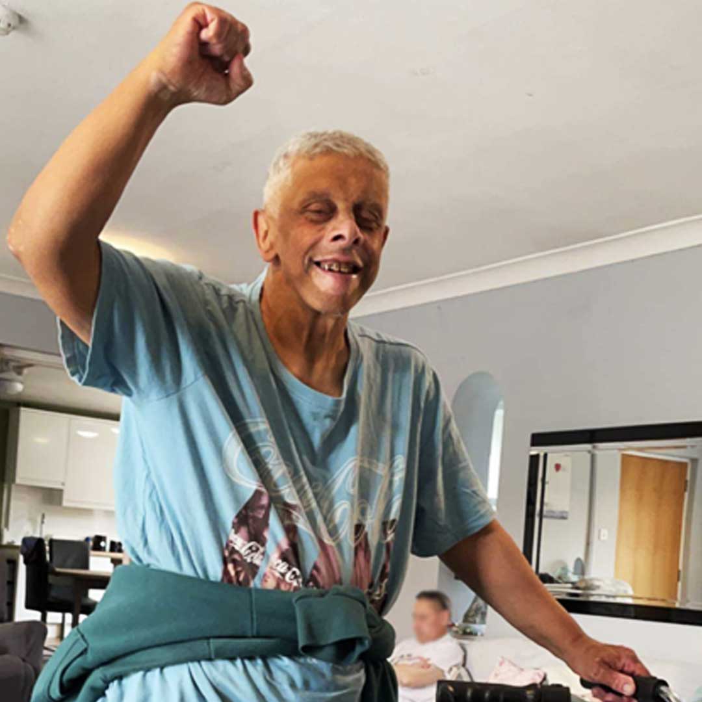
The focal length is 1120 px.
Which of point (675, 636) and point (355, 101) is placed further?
point (675, 636)

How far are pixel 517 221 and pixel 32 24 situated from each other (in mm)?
2381

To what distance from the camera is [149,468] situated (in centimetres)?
103

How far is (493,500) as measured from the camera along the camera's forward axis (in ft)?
20.6

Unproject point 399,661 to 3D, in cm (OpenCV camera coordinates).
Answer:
(23, 145, 523)

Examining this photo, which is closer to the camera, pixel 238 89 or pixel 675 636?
pixel 238 89

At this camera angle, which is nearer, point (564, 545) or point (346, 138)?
point (346, 138)

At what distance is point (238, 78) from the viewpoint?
2.90 ft

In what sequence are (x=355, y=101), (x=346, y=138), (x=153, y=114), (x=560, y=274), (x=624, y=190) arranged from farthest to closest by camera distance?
(x=560, y=274)
(x=624, y=190)
(x=355, y=101)
(x=346, y=138)
(x=153, y=114)

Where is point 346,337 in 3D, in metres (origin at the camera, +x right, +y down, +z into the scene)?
(0.00, -0.01, 1.22)

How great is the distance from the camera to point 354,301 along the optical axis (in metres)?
1.12

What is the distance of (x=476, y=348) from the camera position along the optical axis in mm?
6020

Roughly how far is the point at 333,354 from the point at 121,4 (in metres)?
2.37

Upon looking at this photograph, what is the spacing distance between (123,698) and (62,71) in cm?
313

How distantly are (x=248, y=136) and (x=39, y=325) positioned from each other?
10.8 ft

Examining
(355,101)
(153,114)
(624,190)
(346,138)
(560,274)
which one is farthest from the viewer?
(560,274)

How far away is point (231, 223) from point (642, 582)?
99.8 inches

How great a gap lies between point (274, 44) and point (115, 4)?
0.49m

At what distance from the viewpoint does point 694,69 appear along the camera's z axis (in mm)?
3424

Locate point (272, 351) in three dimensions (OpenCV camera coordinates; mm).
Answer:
(-78, 1, 1113)

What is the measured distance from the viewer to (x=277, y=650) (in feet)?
3.29

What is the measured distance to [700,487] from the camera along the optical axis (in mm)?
4727

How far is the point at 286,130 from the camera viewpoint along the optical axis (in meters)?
4.16
